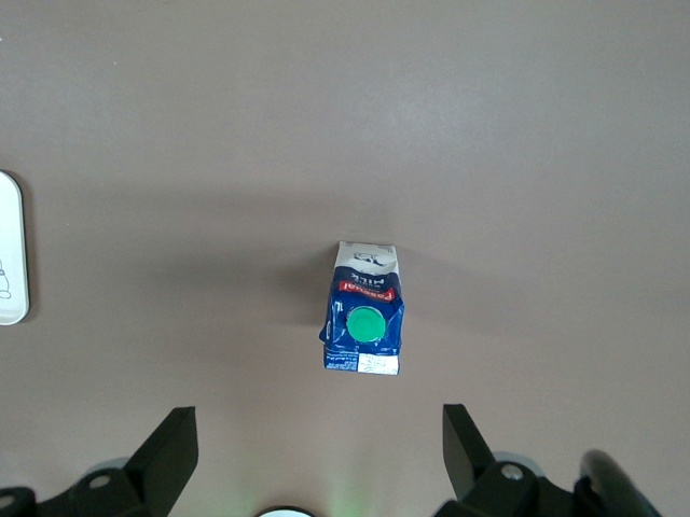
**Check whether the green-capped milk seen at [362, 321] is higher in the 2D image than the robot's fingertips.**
Yes

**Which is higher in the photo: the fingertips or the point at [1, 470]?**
The fingertips

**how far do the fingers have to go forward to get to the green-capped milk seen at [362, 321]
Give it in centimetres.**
About 21.2 centimetres

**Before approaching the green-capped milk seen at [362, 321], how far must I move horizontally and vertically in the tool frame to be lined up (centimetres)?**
Right: 2.7 centimetres, down: 2.0 centimetres

